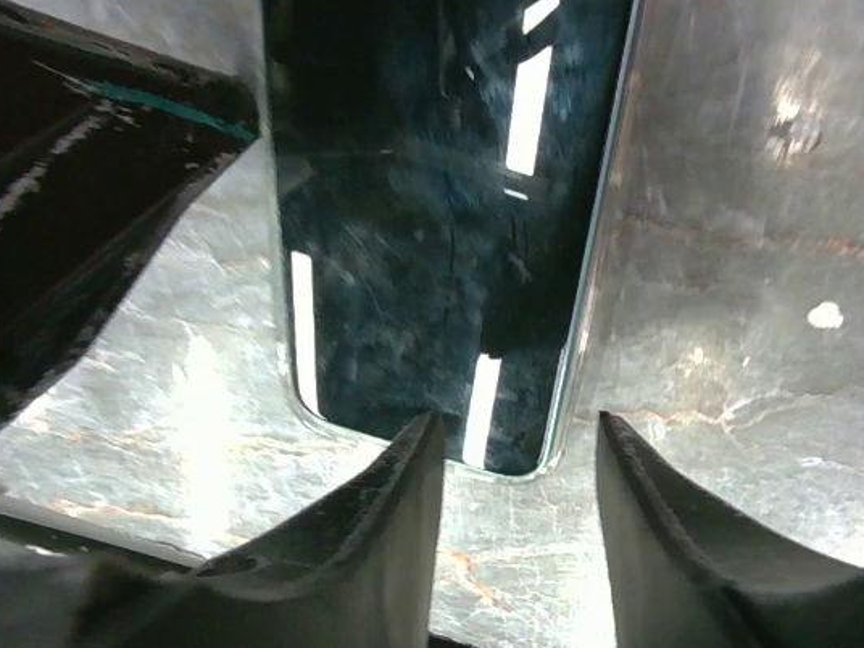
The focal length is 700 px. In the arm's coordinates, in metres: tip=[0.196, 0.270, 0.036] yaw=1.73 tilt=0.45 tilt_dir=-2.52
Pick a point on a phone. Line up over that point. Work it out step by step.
Phone: pixel (444, 62)
Spot straight below the gripper: (541, 375)
Offset right in the image ≈ -0.019 m
Offset up in the image ≈ 0.071 m
Image right, in the arm's axes = (cos(yaw), sin(yaw)) = (cos(1.73), sin(1.73)) = (-0.159, 0.987)
Image up, in the arm's axes = (-sin(yaw), cos(yaw)) = (-0.987, -0.159)
Move = offset right × image right + offset up × image up = -0.019 × (-0.159, 0.987) + 0.071 × (-0.987, -0.159) = (-0.067, -0.030) m
Target = tip + move = (0.196, 0.270) + (-0.067, -0.030) = (0.129, 0.240) m
Length of the move = √((-0.067)² + (-0.030)²) = 0.073 m
Lined up before moving (within 0.02 m)? 0.073 ≥ 0.02, so no
